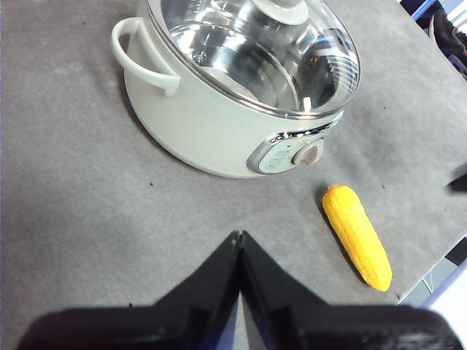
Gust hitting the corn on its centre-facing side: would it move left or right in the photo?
right

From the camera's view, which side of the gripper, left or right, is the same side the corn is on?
right

